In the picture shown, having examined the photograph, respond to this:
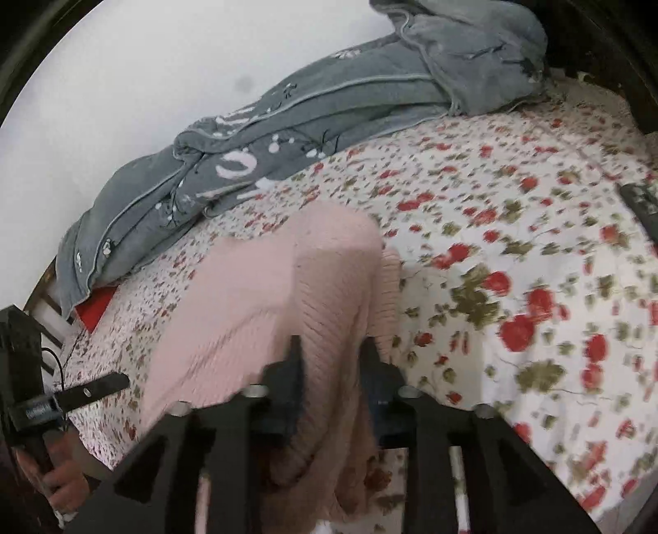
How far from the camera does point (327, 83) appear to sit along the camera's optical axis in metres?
0.383

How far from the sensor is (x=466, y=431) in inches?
2.43

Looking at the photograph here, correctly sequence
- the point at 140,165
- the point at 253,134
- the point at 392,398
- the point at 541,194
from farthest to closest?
the point at 140,165
the point at 253,134
the point at 541,194
the point at 392,398

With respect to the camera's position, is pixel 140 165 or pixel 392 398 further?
pixel 140 165

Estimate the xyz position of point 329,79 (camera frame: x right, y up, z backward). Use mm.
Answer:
(-10, 397, -386)

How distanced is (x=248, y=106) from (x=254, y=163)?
244 mm

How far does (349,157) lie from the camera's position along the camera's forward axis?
0.412 metres

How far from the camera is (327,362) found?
0.108m

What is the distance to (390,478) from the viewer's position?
10.6 cm

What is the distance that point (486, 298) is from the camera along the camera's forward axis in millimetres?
133

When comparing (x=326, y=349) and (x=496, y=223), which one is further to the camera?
(x=496, y=223)

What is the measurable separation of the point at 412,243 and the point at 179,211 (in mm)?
587

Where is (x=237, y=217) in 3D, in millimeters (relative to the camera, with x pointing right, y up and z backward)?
(-201, 128, -489)

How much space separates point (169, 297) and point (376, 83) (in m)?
0.548

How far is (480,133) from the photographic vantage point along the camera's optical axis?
301 millimetres

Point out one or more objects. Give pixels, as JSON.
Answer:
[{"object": "pink garment", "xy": [262, 312]}, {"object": "dark remote", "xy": [642, 206]}]

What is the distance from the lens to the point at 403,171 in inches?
11.88

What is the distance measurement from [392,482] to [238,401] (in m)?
0.101
